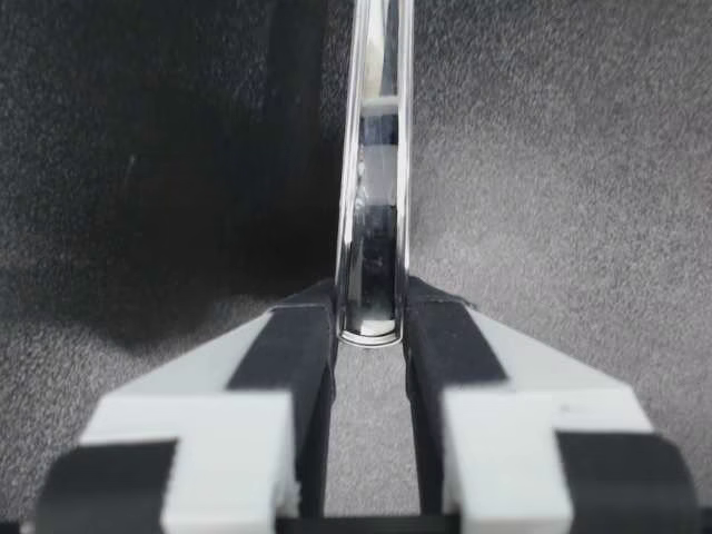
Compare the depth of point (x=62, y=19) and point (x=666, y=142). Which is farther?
point (x=666, y=142)
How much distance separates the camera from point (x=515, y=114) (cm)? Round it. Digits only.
17
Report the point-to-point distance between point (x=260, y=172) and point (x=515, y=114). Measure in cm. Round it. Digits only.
6
